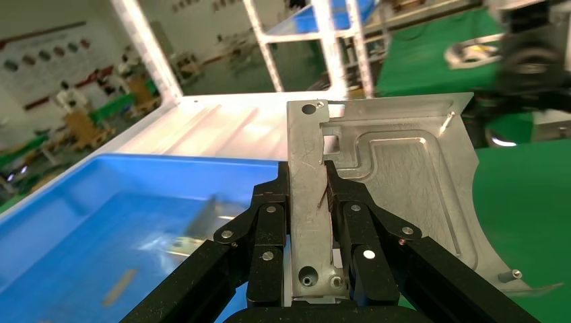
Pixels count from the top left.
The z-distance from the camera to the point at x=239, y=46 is 5216 millimeters.
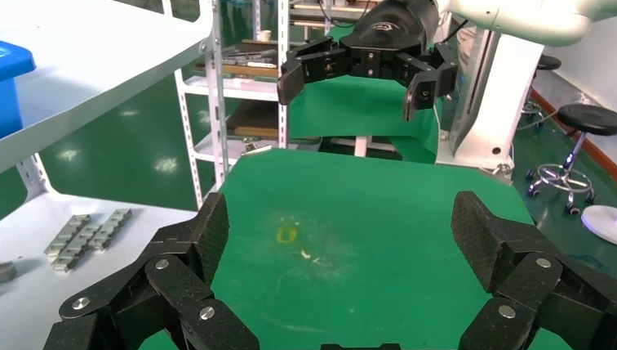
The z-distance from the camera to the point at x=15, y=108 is 273 millimeters.
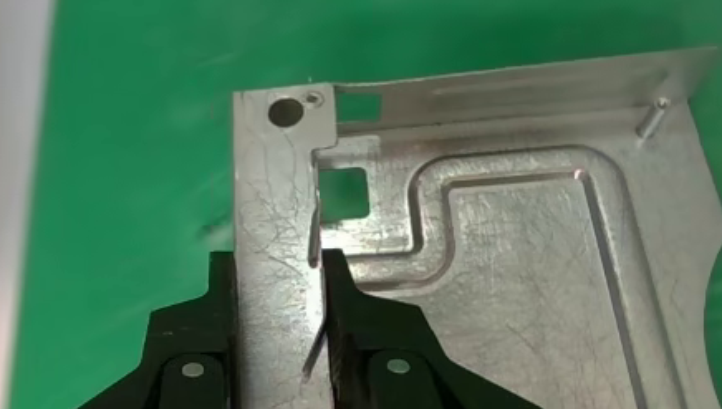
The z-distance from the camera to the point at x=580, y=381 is 173 millimeters.
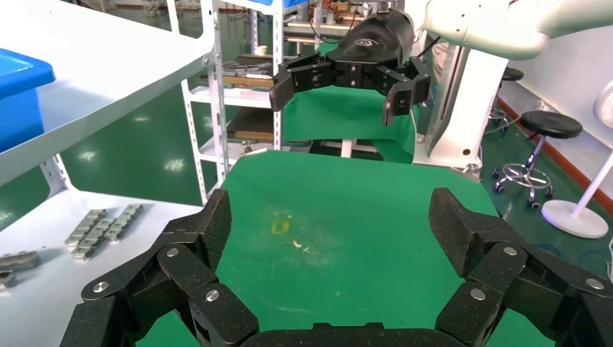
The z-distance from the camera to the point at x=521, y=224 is 2009 millimeters.
